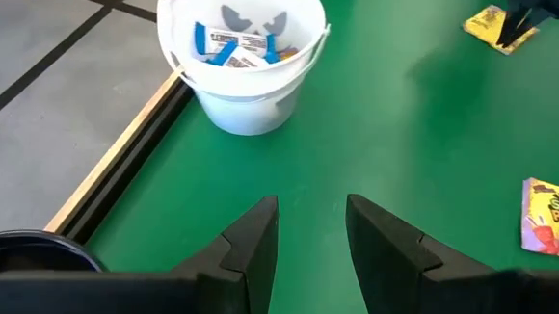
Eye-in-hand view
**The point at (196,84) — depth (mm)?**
About 272 millimetres from the camera.

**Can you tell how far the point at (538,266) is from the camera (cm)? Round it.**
About 28 centimetres from the camera.

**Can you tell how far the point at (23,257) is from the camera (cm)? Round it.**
19 centimetres, roughly.

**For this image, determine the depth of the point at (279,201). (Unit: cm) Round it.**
Estimated at 31 centimetres.

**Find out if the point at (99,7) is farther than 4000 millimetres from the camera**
nope

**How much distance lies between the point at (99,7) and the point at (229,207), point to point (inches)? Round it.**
About 80 inches apart.

